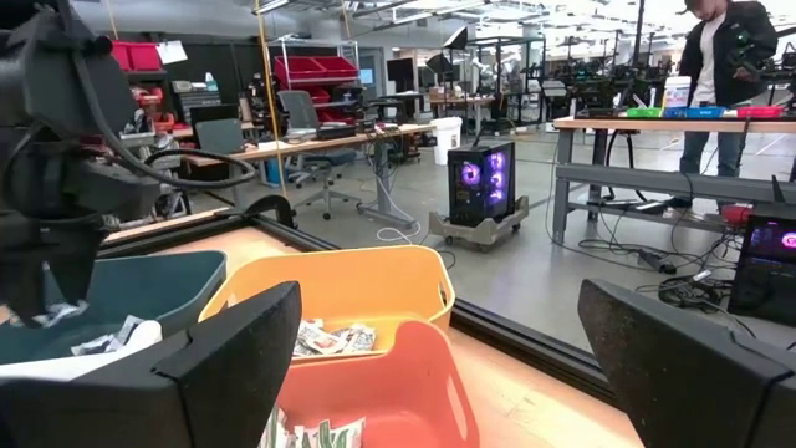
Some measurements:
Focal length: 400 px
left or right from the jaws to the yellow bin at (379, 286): Left
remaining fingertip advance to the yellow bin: 0.296 m
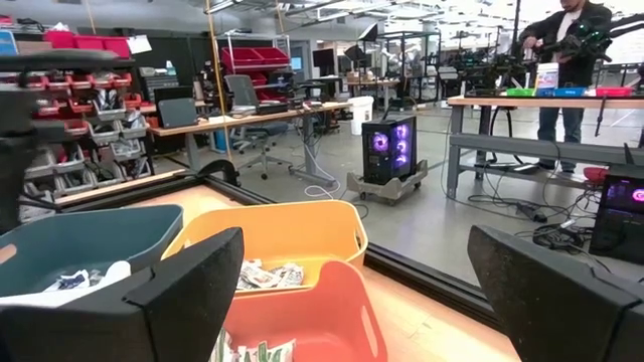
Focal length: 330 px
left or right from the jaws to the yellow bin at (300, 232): Left
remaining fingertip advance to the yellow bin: 0.295 m
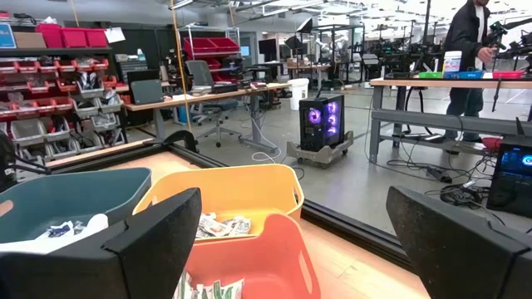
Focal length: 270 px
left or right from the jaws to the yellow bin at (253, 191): Left
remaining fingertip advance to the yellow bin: 0.296 m
